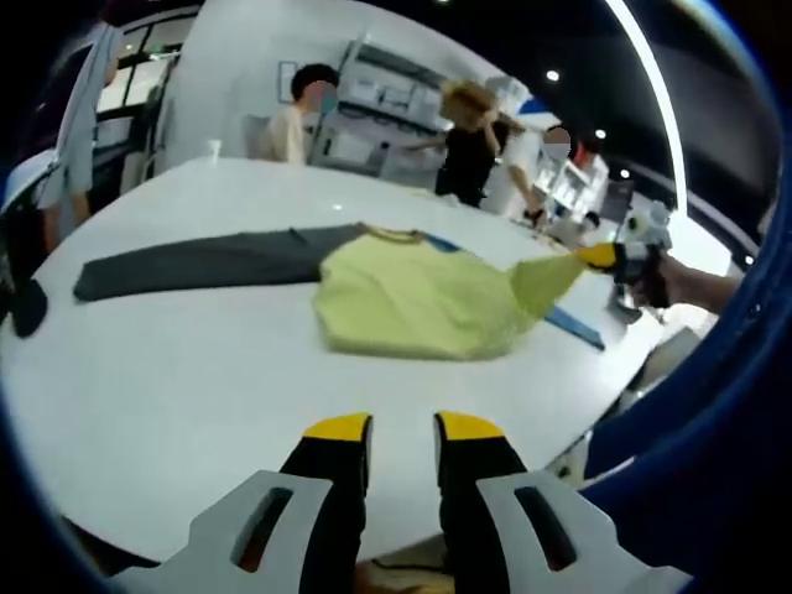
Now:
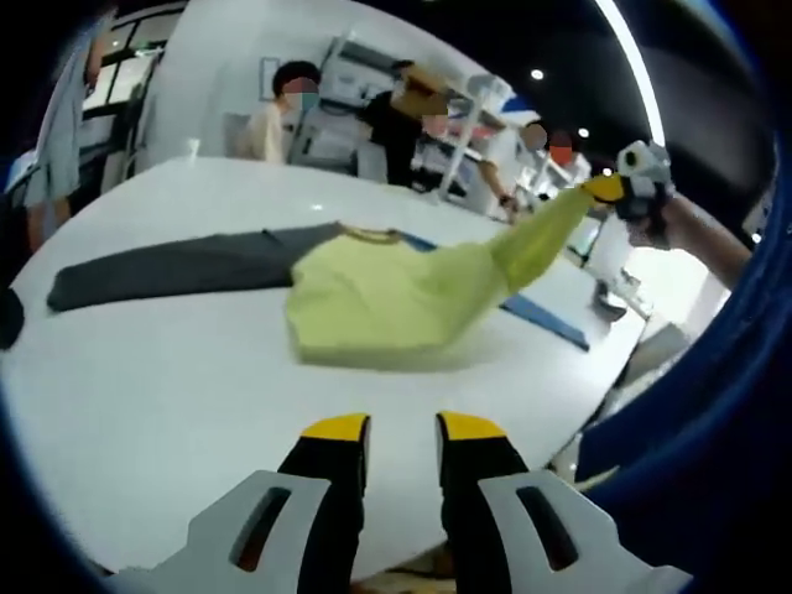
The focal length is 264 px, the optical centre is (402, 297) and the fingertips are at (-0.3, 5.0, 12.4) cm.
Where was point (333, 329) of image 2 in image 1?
[361, 322]
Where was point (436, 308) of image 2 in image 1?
[458, 306]
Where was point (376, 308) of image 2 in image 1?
[402, 305]
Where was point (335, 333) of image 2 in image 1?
[363, 326]
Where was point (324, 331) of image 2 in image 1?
[353, 323]
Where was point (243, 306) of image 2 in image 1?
[272, 299]
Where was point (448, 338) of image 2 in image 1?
[472, 335]
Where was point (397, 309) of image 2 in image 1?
[423, 307]
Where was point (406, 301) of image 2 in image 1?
[431, 299]
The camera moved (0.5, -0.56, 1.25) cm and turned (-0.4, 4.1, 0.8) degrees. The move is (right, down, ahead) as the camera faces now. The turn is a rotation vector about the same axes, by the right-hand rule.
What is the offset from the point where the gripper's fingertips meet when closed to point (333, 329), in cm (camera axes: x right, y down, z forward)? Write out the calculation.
Match in image 1: (361, 322)
Lens distortion: small
With the camera's turn undone = (361, 322) rotated by (0.4, -4.1, -0.8) degrees = (342, 321)
Parallax in x = 342 - 333 = 9 px, too small to triangulate
Depth ~ 22.5 cm
Right of the camera = (x - centre x) * depth / focal length = (333 - 402) * 22.5 / 264 = -5.9 cm
Down from the camera = (y - centre y) * depth / focal length = (329 - 297) * 22.5 / 264 = 2.7 cm
Offset = (right, down, depth) - fingertips = (-5.9, 2.7, 22.5) - (-0.3, 5.0, 12.4) = (-5.6, -2.3, 10.1) cm
Between the fingers? no
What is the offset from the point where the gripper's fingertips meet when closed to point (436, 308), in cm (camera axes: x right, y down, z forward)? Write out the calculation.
Match in image 1: (458, 306)
Lens distortion: small
With the camera's turn undone = (458, 306) rotated by (0.4, -4.1, -0.8) degrees = (439, 303)
Parallax in y = 303 - 308 = -5 px, too small to triangulate
Depth ~ 31.6 cm
Right of the camera = (x - centre x) * depth / focal length = (436 - 402) * 31.6 / 264 = 4.1 cm
Down from the camera = (y - centre y) * depth / focal length = (308 - 297) * 31.6 / 264 = 1.3 cm
Offset = (right, down, depth) - fingertips = (4.1, 1.3, 31.6) - (-0.3, 5.0, 12.4) = (4.4, -3.7, 19.2) cm
Between the fingers? no
